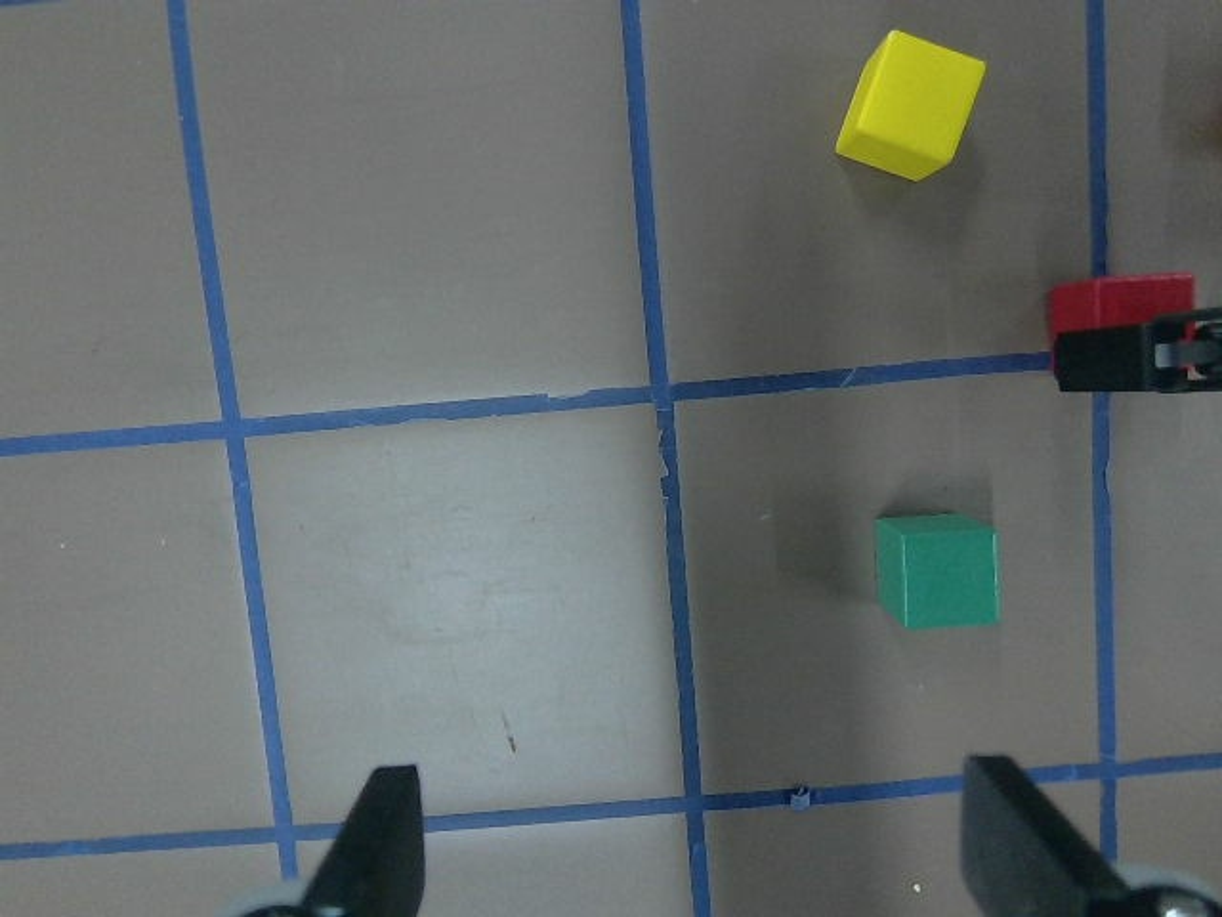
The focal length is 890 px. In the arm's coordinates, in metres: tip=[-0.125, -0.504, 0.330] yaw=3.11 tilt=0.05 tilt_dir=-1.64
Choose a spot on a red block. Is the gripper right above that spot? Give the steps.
Red block: pixel (1104, 300)
Spot straight below the gripper: (642, 523)
Error right in the picture ~ 0.229 m
Error up in the picture ~ 0.112 m
Picture right, in the arm's axes = (cos(yaw), sin(yaw)) = (cos(3.11), sin(3.11)) = (-1.000, 0.032)
Picture up, in the arm's axes = (-sin(yaw), cos(yaw)) = (-0.032, -1.000)
Move = error right * picture right + error up * picture up = 0.229 * (-1.000, 0.032) + 0.112 * (-0.032, -1.000) = (-0.233, -0.105) m
Goal = tip + move = (-0.125, -0.504) + (-0.233, -0.105) = (-0.358, -0.609) m
Distance to move = sqrt((-0.233)**2 + (-0.105)**2) = 0.256 m
Lined up (within 0.02 m)? 0.256 >= 0.02, so no
